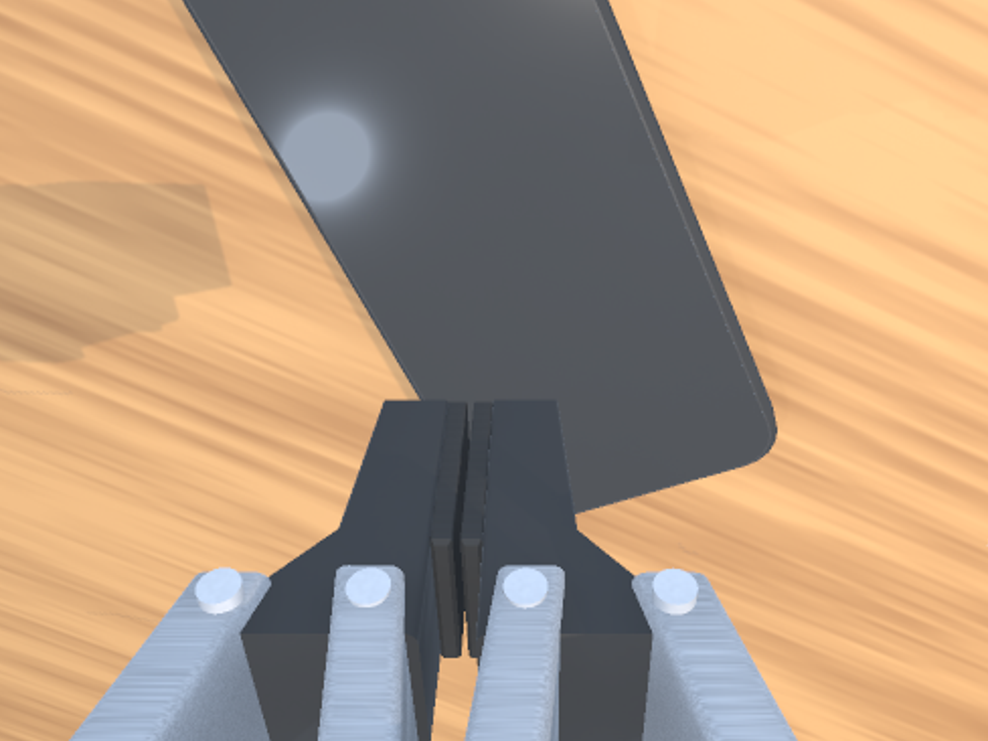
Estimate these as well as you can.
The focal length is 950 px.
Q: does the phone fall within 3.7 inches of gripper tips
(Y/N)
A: Y.
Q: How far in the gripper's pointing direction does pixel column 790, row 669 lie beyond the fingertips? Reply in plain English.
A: Looks like 2.4 inches.
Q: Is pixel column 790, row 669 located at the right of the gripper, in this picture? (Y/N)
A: Y.
